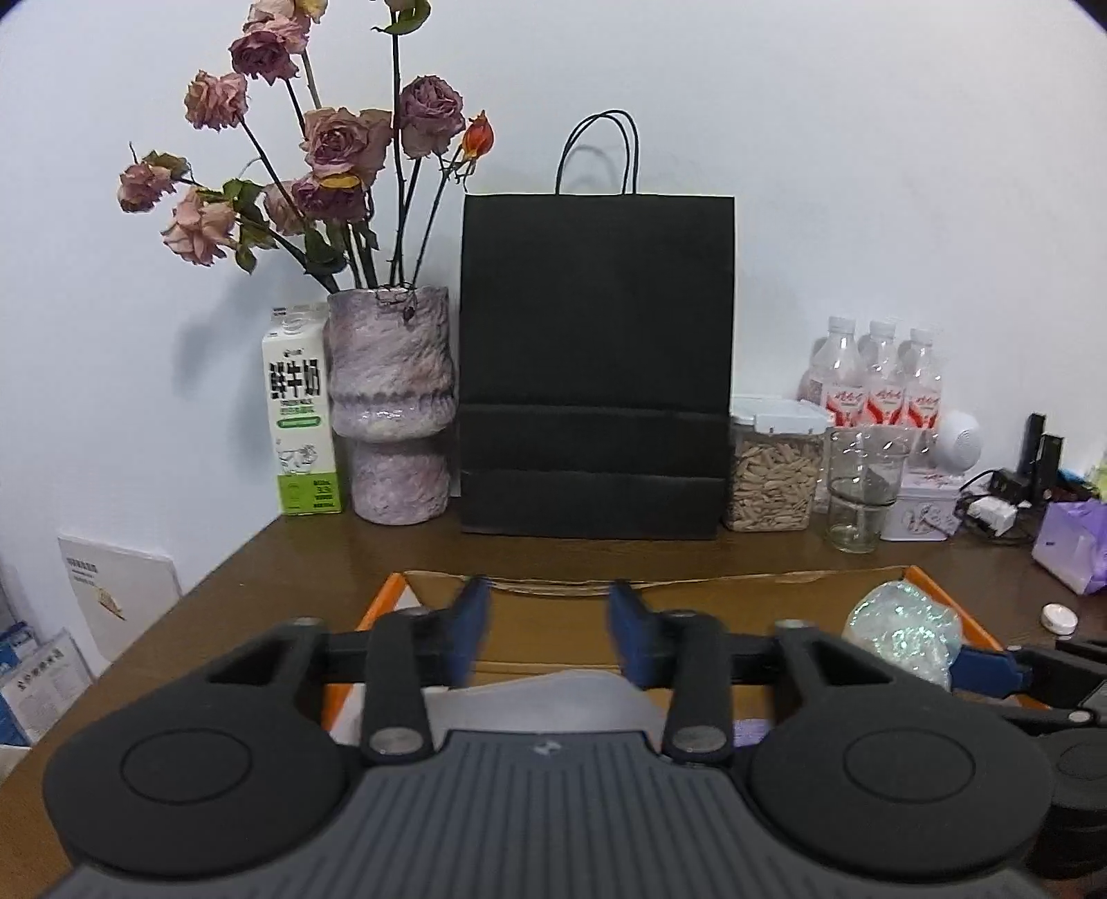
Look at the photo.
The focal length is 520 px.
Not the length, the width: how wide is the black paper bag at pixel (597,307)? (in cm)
Probably around 25 centimeters.
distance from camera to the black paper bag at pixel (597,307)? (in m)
The black paper bag at pixel (597,307) sits about 0.45 meters away.
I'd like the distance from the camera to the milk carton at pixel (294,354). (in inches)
It's 20 inches away.
